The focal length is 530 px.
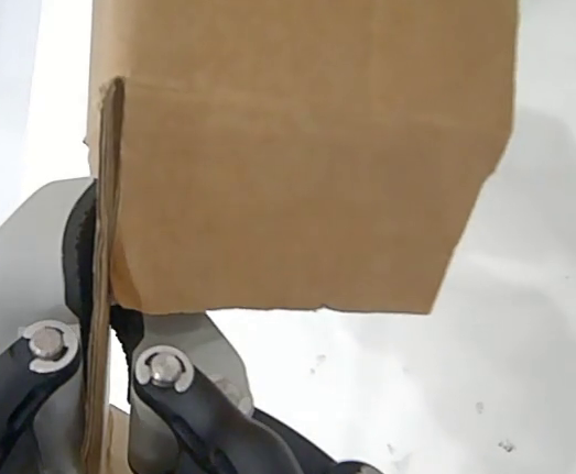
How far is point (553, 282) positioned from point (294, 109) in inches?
8.21

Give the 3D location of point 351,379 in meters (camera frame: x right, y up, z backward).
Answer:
(0.032, -0.074, -0.301)

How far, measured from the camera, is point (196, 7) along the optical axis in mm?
80

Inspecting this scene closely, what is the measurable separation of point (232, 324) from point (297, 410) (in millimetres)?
65

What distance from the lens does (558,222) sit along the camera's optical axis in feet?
0.880

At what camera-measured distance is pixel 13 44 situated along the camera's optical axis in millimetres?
1821

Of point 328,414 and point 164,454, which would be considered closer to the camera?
point 164,454

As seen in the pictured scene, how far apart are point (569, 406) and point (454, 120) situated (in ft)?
0.632

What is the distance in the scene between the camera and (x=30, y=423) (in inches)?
2.94

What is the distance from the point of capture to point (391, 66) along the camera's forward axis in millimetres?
99

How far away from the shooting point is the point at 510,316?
27.1 cm

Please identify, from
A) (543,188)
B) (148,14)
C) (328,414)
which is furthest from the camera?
(328,414)

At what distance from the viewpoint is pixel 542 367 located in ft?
0.857

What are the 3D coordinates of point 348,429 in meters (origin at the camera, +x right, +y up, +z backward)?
(0.030, -0.099, -0.297)

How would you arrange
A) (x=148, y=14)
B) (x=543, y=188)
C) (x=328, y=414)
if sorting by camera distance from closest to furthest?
1. (x=148, y=14)
2. (x=543, y=188)
3. (x=328, y=414)

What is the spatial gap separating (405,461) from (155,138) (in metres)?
0.246

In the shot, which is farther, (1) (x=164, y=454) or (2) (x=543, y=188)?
(2) (x=543, y=188)

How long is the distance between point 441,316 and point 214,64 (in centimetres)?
22.9

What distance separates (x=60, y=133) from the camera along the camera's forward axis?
48.5 centimetres

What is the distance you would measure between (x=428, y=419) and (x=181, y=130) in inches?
9.30

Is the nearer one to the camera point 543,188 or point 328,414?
point 543,188

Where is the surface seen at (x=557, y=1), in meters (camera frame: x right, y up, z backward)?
(0.120, 0.108, -0.282)

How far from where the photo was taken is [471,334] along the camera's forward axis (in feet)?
0.910
